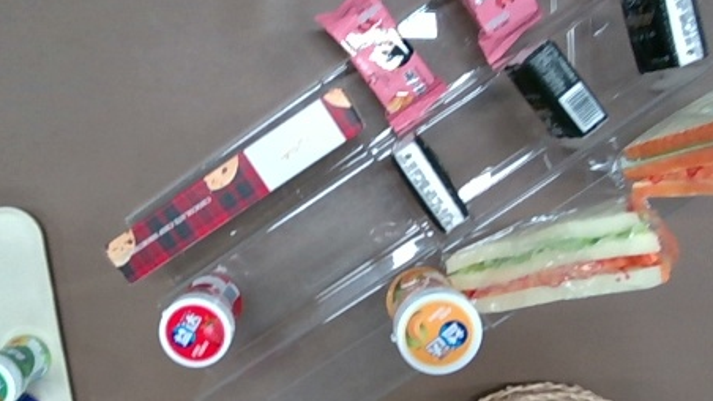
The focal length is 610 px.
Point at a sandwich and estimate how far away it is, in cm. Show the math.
Position in the image: (609, 248)
Opposite edges: (449, 273), (673, 237)
Size in the image = √((673 - 449)² + (273 - 237)²) = 227 px
True size ≈ 14.7 cm
Depth = focal length × true size / size in the image = 610 × 14.7 / 227 = 39.5 cm
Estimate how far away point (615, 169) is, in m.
0.445
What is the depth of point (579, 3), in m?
0.559
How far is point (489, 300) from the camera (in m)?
0.437
